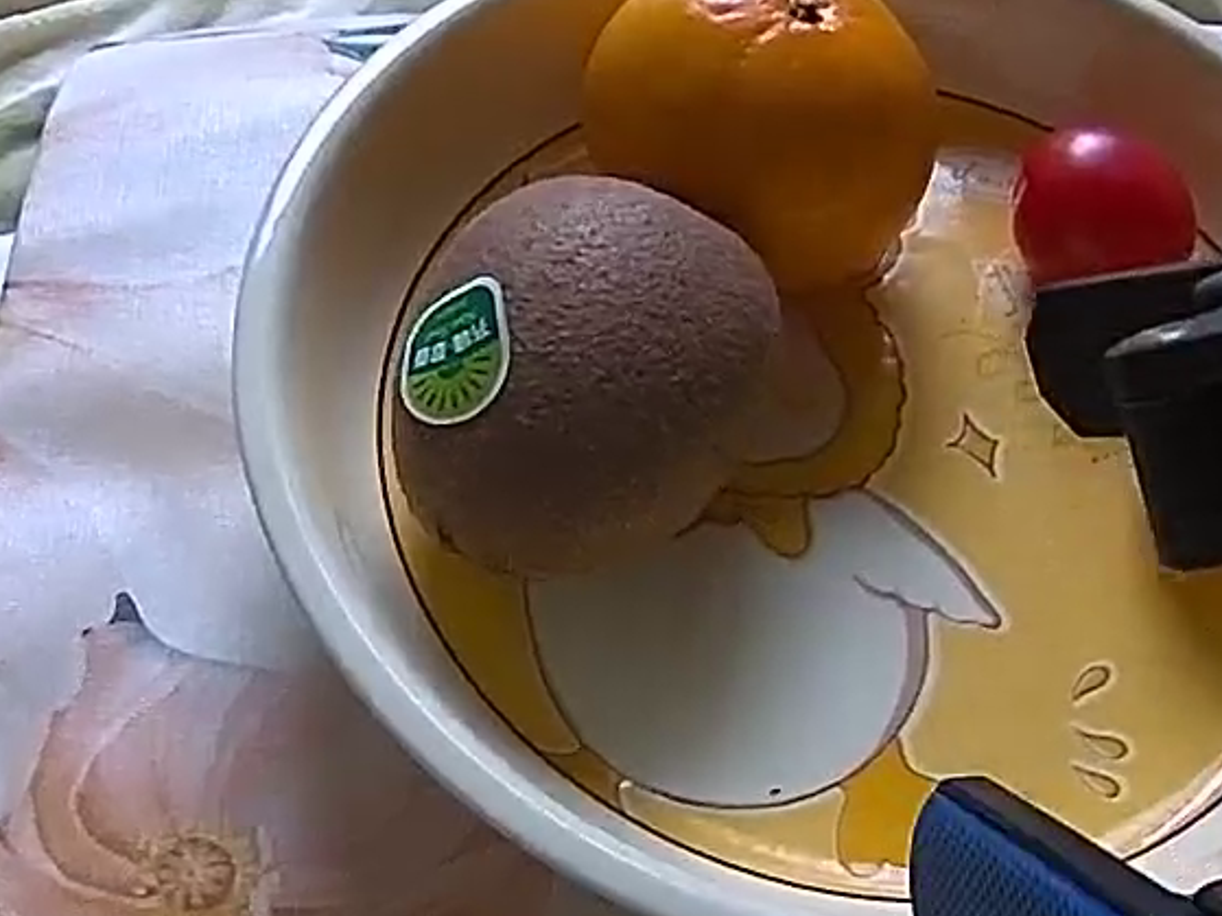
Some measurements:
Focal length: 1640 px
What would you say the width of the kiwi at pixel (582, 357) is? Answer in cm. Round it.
5cm wide.
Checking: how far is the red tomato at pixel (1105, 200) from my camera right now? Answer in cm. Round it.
The camera is 25cm from the red tomato at pixel (1105, 200).
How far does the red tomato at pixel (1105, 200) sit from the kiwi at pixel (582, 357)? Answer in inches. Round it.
Roughly 4in.
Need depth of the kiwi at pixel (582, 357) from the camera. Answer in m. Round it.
That's 0.21m.
